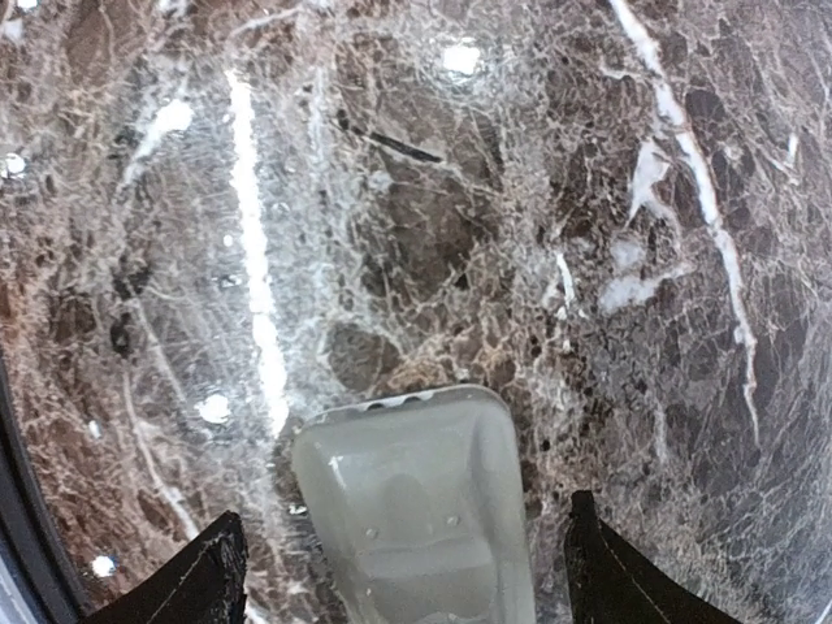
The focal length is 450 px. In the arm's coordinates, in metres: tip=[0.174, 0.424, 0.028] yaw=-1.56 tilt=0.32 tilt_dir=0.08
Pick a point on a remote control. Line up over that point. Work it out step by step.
Remote control: at (414, 514)
Going straight down, the gripper lands at: (405, 538)
Offset right in the image ≈ 0.002 m
Offset up in the image ≈ 0.012 m
Image right, in the arm's axes = (cos(yaw), sin(yaw)) = (cos(-1.56), sin(-1.56)) = (0.011, -1.000)
Image up, in the arm's axes = (-sin(yaw), cos(yaw)) = (1.000, 0.011)
Move = offset right × image right + offset up × image up = 0.002 × (0.011, -1.000) + 0.012 × (1.000, 0.011) = (0.012, -0.002) m
Goal = tip + move = (0.174, 0.424) + (0.012, -0.002) = (0.186, 0.422) m
Length of the move = √(0.012² + (-0.002)²) = 0.012 m
Already lined up (within 0.02 m)? 0.012 < 0.02, so yes
